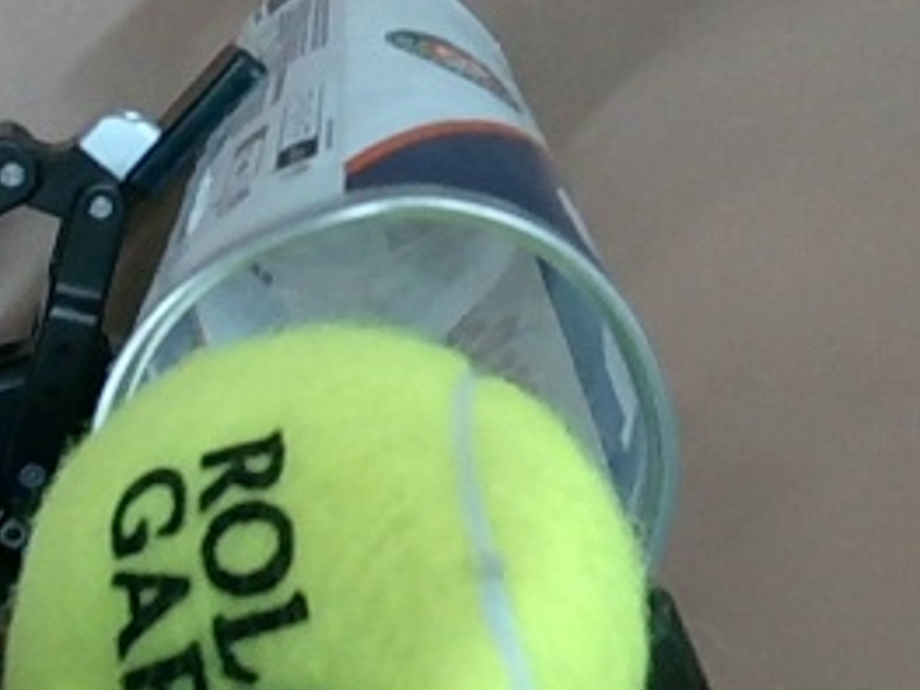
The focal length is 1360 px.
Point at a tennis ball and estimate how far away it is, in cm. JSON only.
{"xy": [330, 621], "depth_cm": 11.5}
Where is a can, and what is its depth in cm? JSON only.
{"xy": [376, 183], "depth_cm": 16.4}
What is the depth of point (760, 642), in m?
0.428
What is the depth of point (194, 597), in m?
0.116
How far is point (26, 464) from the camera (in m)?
0.274
